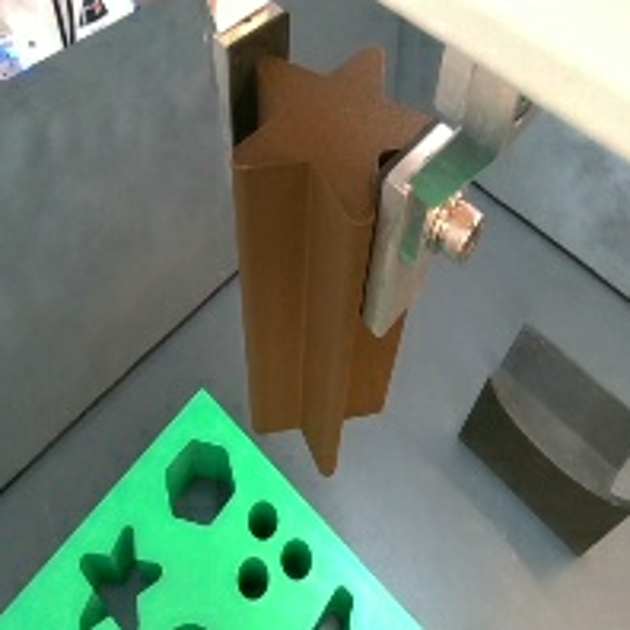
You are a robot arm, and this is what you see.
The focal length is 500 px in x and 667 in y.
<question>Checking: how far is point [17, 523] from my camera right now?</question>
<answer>379 mm</answer>
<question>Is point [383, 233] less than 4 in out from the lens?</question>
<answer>no</answer>
